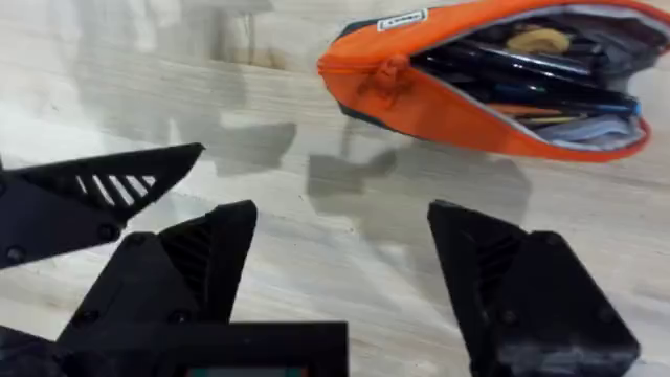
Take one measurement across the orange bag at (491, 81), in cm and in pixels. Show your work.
True span ≈ 21.5 cm
Edge pixels: (324, 81), (627, 81)
Span in the image = 627 − 324 = 303 px
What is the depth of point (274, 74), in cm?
35.0
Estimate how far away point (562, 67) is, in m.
0.277
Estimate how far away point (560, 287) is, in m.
0.117
